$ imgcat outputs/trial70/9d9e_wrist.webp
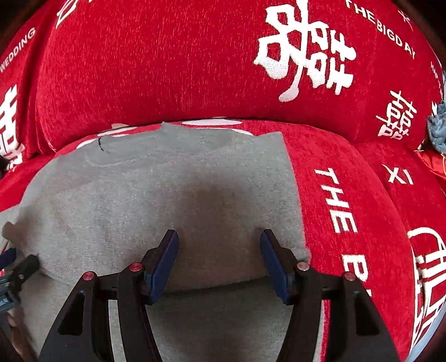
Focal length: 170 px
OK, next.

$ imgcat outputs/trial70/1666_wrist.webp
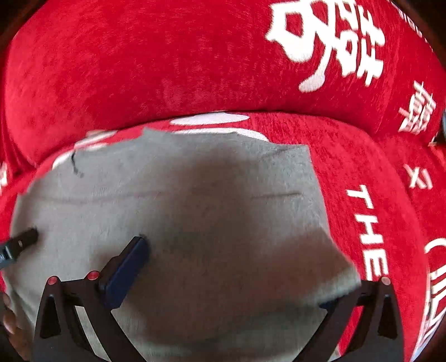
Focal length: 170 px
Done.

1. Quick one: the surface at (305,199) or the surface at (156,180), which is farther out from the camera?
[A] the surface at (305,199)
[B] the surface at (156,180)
[B]
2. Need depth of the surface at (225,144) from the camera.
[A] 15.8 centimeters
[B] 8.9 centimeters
[A]
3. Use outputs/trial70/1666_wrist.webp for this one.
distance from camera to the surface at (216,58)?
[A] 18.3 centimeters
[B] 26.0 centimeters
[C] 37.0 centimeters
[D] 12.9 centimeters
[D]
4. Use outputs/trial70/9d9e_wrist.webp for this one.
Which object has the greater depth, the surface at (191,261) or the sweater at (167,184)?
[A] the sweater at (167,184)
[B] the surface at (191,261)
[A]
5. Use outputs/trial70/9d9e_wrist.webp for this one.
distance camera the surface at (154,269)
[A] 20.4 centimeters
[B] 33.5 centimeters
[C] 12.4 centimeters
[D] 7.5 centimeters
[D]
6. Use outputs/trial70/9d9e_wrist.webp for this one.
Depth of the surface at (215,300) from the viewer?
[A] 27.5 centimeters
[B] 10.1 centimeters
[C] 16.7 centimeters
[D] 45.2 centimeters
[B]
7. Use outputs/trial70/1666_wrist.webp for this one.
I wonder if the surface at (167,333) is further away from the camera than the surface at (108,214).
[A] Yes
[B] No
[B]
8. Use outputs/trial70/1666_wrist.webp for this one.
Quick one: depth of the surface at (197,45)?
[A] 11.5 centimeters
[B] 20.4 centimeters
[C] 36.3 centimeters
[A]
